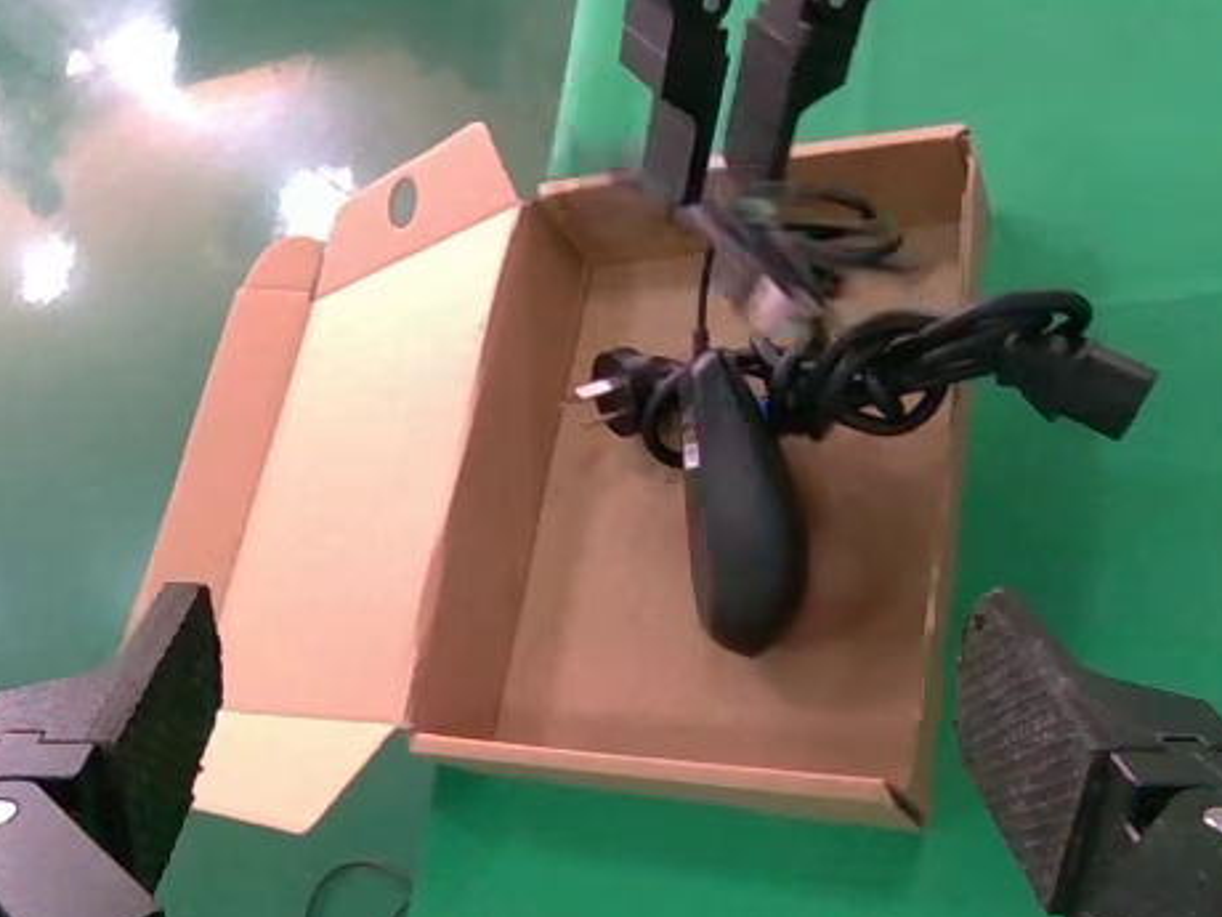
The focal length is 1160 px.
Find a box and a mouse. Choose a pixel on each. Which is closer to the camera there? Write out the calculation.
Box: pixel (532, 482), depth ≈ 47.7 cm
Mouse: pixel (739, 514), depth ≈ 37.0 cm
Depths: 37.0 < 47.7
Closer to the camera: mouse
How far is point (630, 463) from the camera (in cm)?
45.8
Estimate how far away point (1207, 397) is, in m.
0.354
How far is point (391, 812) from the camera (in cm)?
135.2
